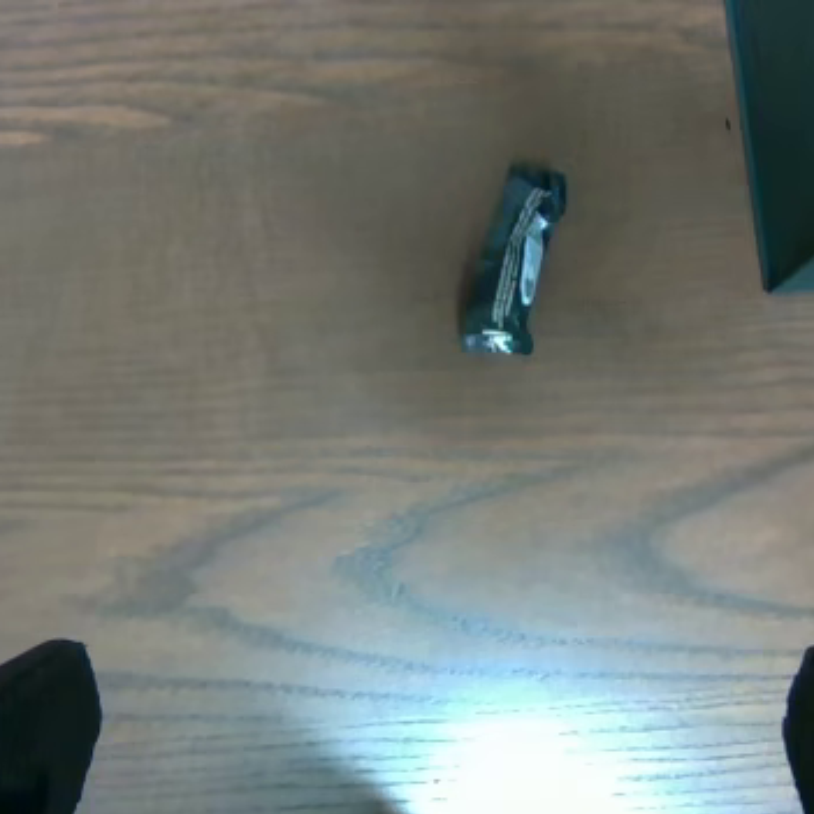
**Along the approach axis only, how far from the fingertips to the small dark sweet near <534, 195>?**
25.1 centimetres

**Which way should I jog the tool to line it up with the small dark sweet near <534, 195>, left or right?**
right

